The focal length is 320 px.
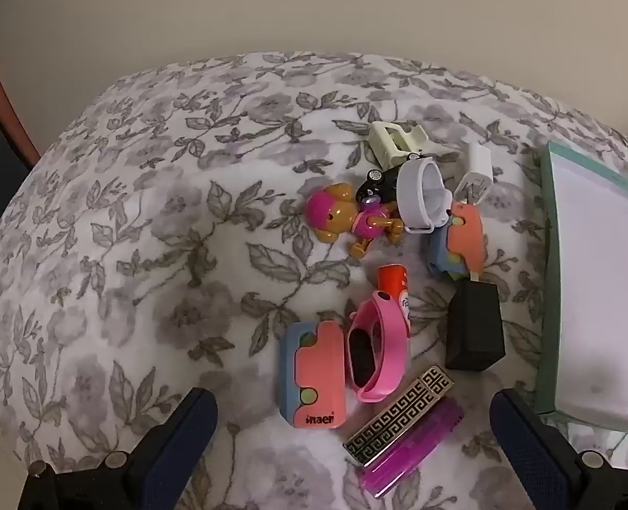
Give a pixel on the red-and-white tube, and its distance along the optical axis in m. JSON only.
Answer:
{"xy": [395, 285], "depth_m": 0.212}

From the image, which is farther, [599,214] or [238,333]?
[599,214]

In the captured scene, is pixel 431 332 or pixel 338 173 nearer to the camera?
pixel 431 332

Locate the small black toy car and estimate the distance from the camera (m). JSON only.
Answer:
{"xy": [379, 185], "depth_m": 0.256}

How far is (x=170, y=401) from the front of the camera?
0.680ft

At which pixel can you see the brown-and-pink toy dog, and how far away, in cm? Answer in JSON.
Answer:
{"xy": [348, 216], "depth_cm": 24.4}

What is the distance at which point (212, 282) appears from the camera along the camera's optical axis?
0.26m

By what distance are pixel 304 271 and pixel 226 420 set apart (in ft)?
0.41

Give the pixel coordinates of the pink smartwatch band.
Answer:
[379, 353]

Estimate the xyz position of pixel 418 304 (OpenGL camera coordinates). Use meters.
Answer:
(0.077, -0.036, -0.228)

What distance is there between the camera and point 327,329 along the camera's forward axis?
0.20 metres

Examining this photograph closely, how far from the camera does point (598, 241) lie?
0.23 metres

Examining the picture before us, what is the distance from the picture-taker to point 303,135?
0.35 m

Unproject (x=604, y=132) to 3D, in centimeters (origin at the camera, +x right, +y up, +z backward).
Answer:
(45.4, 22.5, -33.9)

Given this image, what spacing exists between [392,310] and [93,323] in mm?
268

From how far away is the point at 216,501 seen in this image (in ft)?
0.54

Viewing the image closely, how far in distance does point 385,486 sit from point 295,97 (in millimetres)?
432

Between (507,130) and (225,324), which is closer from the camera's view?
(225,324)

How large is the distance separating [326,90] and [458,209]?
263 millimetres

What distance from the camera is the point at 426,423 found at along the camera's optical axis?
0.17m

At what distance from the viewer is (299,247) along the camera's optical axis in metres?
0.27
